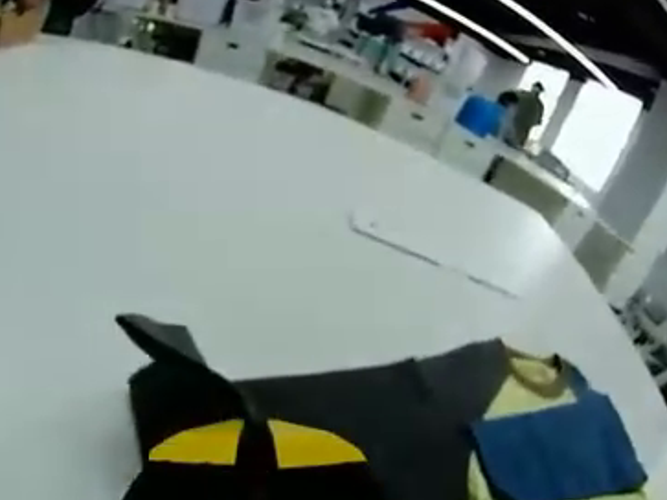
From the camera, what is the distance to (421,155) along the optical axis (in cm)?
102.3

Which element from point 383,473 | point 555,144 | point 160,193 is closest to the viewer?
point 383,473

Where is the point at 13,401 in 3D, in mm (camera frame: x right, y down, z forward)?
(-168, 84, 146)

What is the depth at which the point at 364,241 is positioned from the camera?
0.48 meters

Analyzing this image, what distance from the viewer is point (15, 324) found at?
18.2 centimetres

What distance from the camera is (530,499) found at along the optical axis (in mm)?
239

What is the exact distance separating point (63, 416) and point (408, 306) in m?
0.33

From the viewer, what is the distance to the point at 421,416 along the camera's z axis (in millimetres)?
277

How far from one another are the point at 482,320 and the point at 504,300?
0.333 feet

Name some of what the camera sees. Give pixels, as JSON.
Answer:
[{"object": "grey sleeve", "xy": [329, 423]}]

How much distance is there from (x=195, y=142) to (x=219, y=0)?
1.97 meters

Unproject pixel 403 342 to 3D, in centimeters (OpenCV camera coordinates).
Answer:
(6.6, 8.3, 34.7)

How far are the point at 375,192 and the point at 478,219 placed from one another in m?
0.27

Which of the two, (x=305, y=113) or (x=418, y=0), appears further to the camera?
(x=418, y=0)

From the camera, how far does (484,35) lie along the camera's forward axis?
5339 mm

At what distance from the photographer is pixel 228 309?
286mm

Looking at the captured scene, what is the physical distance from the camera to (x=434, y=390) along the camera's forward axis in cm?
30.7

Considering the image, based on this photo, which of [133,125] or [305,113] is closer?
[133,125]
